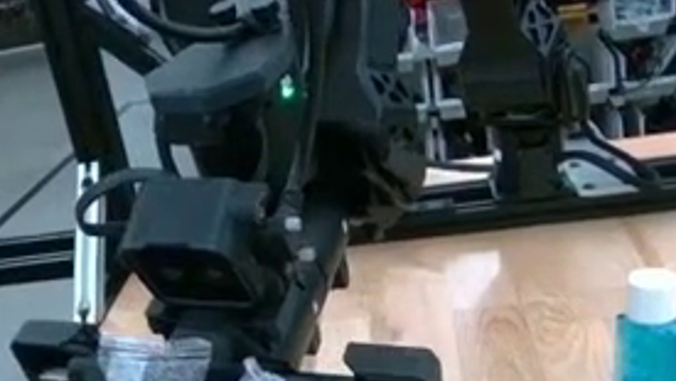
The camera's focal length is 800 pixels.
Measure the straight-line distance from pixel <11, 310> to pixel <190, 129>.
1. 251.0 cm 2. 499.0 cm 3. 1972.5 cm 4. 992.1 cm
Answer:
1
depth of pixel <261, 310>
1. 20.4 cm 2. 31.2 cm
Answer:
2
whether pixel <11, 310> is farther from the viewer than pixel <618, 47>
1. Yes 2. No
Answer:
1
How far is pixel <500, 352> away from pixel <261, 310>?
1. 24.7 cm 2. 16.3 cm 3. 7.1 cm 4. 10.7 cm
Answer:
1
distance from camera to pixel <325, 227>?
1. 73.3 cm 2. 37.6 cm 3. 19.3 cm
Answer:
2
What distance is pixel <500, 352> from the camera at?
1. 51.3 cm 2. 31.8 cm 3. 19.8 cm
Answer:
1
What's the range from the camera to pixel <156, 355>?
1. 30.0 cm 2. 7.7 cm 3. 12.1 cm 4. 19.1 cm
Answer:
1
